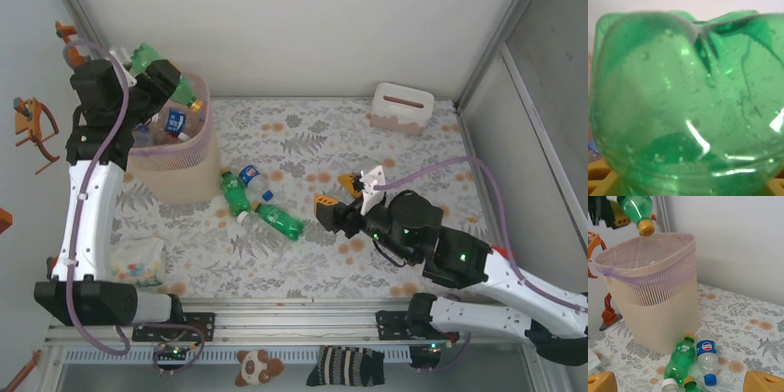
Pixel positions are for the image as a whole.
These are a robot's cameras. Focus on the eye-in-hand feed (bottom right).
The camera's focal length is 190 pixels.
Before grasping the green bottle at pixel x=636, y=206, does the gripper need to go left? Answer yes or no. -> Yes
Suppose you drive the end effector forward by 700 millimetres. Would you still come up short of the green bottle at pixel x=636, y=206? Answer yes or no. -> No
